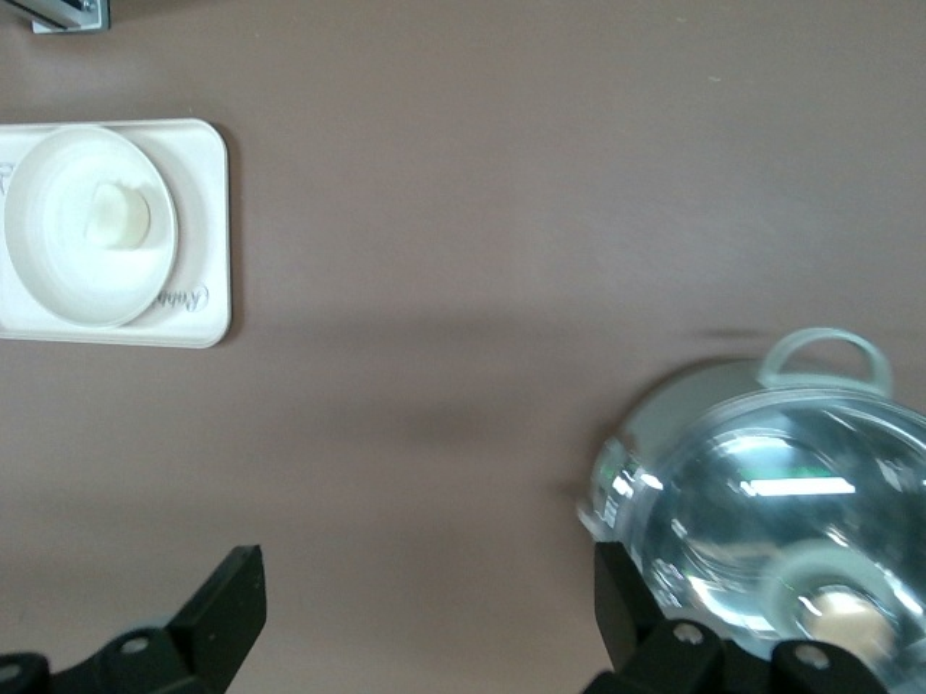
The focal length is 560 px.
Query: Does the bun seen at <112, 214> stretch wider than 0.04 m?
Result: Yep.
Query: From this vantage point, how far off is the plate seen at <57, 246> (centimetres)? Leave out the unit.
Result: 58.8
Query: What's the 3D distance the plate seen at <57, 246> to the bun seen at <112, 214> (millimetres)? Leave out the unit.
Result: 82
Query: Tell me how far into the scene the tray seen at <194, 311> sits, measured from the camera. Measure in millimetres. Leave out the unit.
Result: 562
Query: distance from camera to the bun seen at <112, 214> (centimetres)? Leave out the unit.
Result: 56.4
